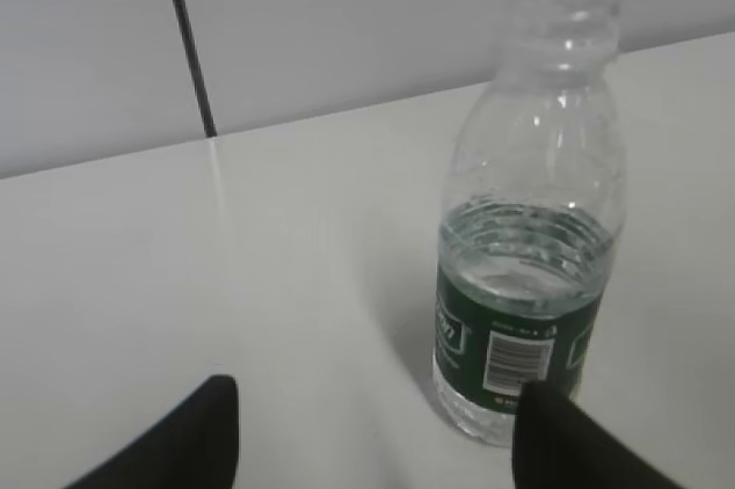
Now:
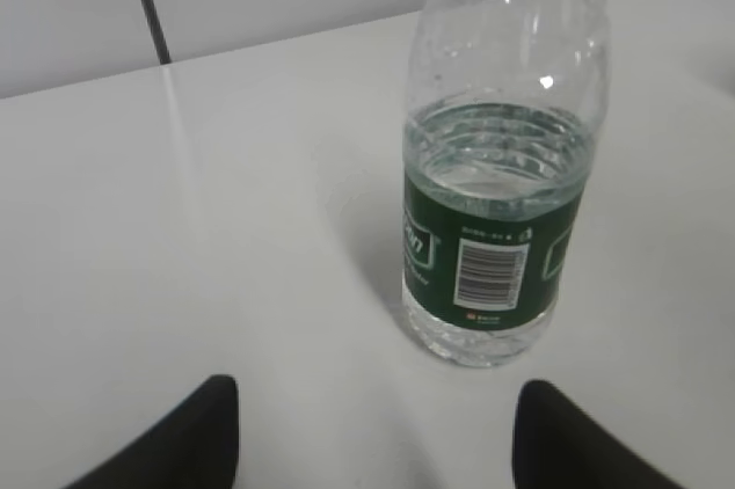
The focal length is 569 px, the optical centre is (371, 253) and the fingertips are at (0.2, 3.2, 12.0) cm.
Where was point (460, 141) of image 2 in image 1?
[488, 236]
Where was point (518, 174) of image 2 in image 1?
[543, 268]
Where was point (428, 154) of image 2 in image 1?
[459, 249]
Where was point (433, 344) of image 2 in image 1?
[461, 422]
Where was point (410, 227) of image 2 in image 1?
[443, 315]
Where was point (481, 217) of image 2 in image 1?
[510, 314]
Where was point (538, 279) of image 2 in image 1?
[563, 368]
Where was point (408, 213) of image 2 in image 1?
[441, 301]
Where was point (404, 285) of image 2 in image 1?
[434, 363]
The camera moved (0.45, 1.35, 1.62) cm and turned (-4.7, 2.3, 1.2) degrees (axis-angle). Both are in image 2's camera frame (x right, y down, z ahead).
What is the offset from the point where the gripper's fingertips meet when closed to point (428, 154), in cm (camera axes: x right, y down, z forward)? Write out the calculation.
Match in image 1: (459, 249)
Lens distortion: small
Without the rotation = (459, 249) rotated by (4.7, -2.3, -1.2) degrees = (435, 201)
Parallax in y = 201 − 154 = 47 px
Pixels from centre = 201 − 253 = -52 px
Depth = (focal length × move down − pixels from centre × move ahead) / parallax = (569 × 1.35 − (-52) × 1.62) / 47 = (768.15 − (-84.24)) / 47 = 852.39 / 47 = 18.1 cm
Right of the camera = (x − centre x) × depth / focal length = (428 − 371) × 18.1 / 569 = 1.8 cm
Down from the camera = (y − centre y) × depth / focal length = (154 − 253) × 18.1 / 569 = -3.1 cm
Offset = (right, down, depth) − fingertips = (1.8, -3.1, 18.1) − (0.2, 3.2, 12.0) = (1.6, -6.3, 6.1) cm
Would closing now pinch that exact spot? no
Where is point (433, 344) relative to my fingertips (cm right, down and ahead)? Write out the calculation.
Match in image 1: (461, 422)
Lens distortion: small
Without the rotation = (461, 422) rotated by (4.7, -2.3, -1.2) degrees = (439, 370)
Parallax in y = 370 − 344 = 26 px
Pixels from centre = 370 − 253 = 117 px
Depth = (focal length × move down − pixels from centre × move ahead) / parallax = (569 × 1.35 − 117 × 1.62) / 26 = (768.15 − 189.54) / 26 = 578.61 / 26 = 22.3 cm
Right of the camera = (x − centre x) × depth / focal length = (433 − 371) × 22.3 / 569 = 2.4 cm
Down from the camera = (y − centre y) × depth / focal length = (344 − 253) × 22.3 / 569 = 3.6 cm
Offset = (right, down, depth) − fingertips = (2.4, 3.6, 22.3) − (0.2, 3.2, 12.0) = (2.2, 0.4, 10.3) cm
Would closing now pinch that exact spot? no
